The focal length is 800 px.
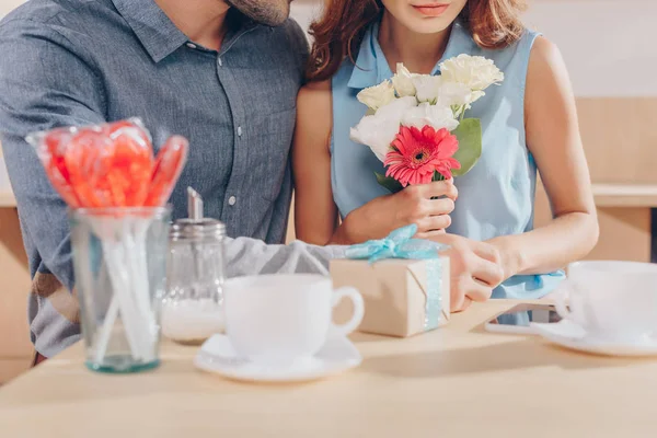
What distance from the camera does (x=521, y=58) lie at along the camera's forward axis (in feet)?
5.38

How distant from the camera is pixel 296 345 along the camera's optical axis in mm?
749

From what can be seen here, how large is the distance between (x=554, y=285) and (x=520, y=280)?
76 millimetres

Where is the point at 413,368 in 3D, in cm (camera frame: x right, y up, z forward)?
(8, -15, 79)

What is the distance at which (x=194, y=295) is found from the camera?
35.6 inches

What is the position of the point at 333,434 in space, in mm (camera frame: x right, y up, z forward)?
(4, -167, 620)

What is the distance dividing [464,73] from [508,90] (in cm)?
43

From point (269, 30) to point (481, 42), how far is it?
462 mm

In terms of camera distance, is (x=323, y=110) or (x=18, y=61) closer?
(x=18, y=61)

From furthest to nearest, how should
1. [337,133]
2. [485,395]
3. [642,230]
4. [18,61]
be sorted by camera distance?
[642,230]
[337,133]
[18,61]
[485,395]

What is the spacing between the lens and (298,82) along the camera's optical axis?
69.8 inches

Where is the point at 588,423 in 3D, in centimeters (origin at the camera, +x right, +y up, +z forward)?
(21, -16, 64)

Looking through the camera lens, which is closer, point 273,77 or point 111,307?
point 111,307

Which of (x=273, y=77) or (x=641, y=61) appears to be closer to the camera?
(x=273, y=77)

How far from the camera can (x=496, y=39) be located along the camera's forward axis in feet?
5.44

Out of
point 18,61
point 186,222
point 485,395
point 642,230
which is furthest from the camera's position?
point 642,230

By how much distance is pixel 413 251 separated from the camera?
94 centimetres

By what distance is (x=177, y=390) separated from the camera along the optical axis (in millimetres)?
734

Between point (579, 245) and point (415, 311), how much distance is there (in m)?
0.72

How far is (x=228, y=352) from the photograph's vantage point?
2.66ft

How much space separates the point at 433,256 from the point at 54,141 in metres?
0.45

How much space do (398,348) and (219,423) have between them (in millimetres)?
273

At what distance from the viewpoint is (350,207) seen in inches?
66.7
